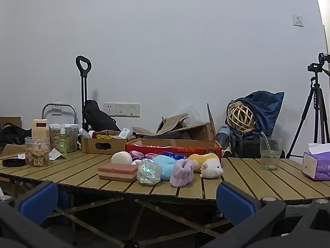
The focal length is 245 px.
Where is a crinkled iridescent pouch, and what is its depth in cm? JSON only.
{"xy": [149, 172], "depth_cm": 58.5}
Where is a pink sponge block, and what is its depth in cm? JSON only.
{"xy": [118, 172], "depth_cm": 62.4}
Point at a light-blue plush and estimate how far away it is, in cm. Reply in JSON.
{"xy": [164, 164], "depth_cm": 65.2}
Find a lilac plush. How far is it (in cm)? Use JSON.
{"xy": [182, 173], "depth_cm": 56.9}
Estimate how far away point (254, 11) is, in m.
1.447
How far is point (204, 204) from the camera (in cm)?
48.7
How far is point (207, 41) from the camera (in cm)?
153.0
